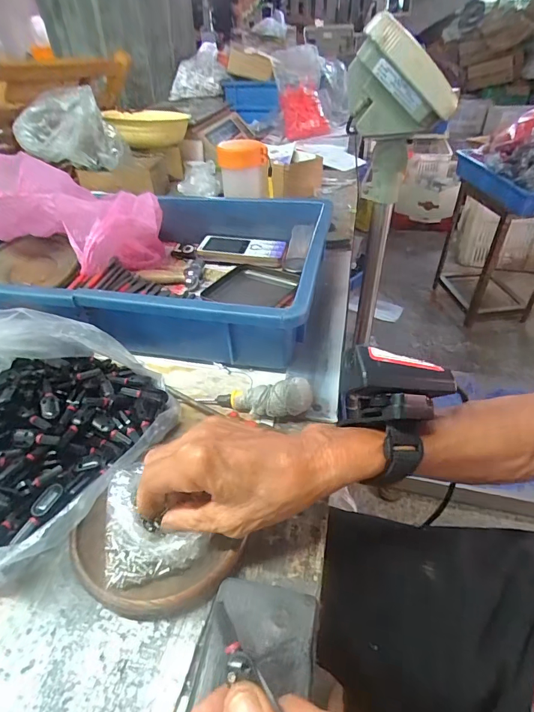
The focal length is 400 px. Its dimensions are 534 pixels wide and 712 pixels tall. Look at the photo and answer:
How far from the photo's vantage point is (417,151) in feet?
7.13

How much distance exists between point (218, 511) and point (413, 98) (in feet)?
1.88

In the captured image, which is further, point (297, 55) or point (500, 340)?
point (500, 340)

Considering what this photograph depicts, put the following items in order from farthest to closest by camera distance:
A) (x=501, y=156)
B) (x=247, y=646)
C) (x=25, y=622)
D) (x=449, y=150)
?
(x=449, y=150) > (x=501, y=156) > (x=25, y=622) > (x=247, y=646)

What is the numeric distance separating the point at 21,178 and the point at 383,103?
47.4 centimetres

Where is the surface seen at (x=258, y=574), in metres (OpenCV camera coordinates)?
(-0.005, 0.137, 0.254)

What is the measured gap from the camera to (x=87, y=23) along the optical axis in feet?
3.72

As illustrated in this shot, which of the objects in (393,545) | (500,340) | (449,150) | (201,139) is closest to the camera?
(393,545)

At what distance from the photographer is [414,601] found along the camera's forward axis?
0.30m

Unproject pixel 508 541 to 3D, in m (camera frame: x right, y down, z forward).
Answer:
(0.203, 0.156, 0.340)

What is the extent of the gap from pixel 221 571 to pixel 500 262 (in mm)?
1945

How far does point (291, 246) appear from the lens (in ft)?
1.70

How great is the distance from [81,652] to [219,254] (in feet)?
1.49

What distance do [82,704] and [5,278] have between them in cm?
41.5

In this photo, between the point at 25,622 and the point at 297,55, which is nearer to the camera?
the point at 25,622

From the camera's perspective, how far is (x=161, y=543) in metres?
0.24

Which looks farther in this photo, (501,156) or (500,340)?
(500,340)

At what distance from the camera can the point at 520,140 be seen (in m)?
1.18

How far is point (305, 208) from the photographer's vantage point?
54.5 cm

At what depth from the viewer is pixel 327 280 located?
1.731ft

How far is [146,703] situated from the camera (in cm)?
20.6

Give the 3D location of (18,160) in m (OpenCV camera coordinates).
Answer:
(-0.281, -0.222, 0.458)

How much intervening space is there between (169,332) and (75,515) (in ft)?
0.59
